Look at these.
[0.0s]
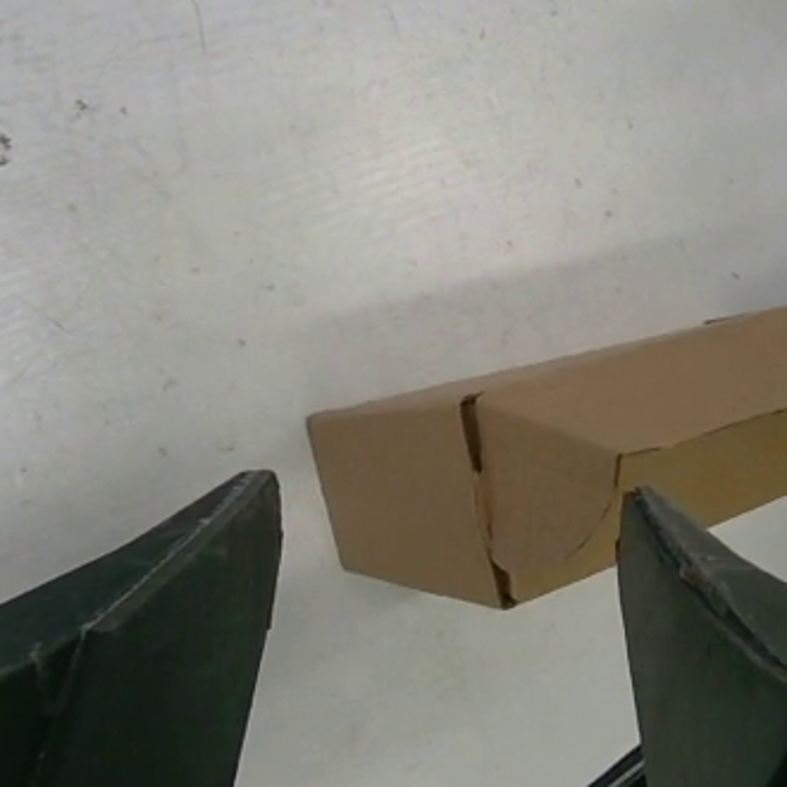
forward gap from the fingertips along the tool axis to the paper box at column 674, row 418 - 0.044 meters
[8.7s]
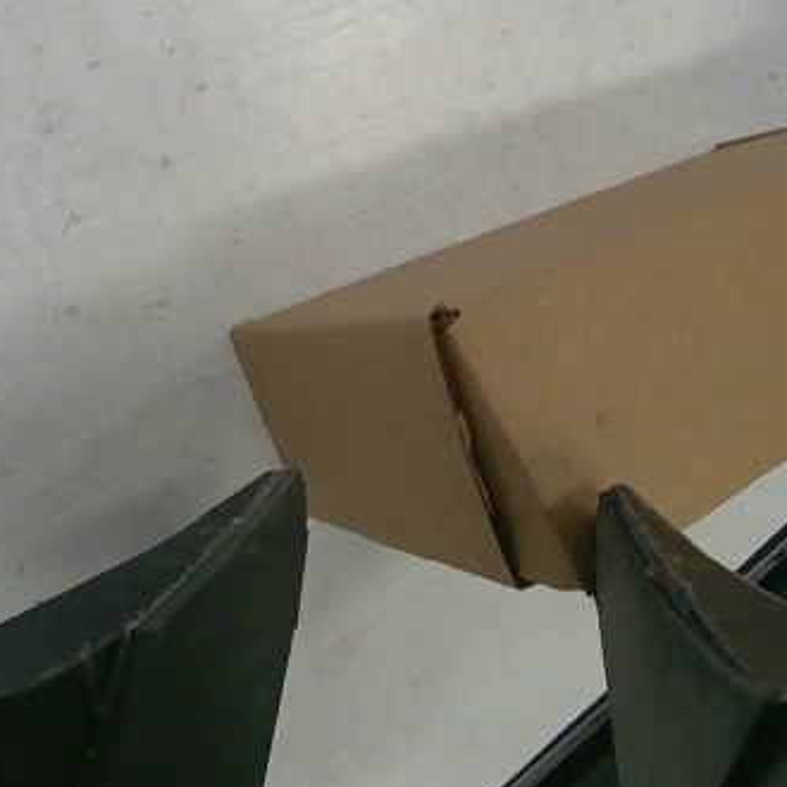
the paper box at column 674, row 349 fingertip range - 0.050 meters
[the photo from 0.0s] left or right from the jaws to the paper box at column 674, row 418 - Right
